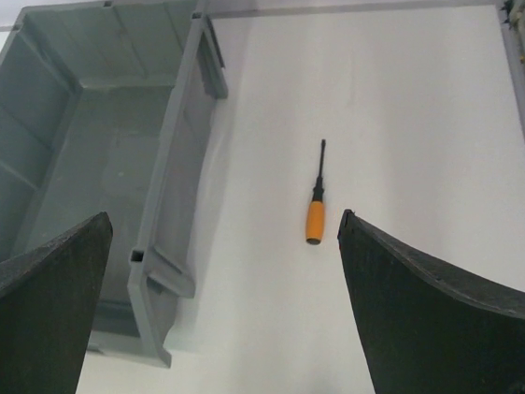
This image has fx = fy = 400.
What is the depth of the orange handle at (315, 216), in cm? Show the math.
Physical size ≈ 5.5 cm
Endpoints: (313, 243), (317, 201)
Size in the image = sqrt((317 - 313)^2 + (243 - 201)^2) = 42 px
Depth = focal length * physical size / size in the image = 400 * 5.5 / 42 = 52.4 cm
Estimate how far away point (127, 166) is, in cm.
62.9
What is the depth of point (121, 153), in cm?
64.3
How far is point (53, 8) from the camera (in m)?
0.587
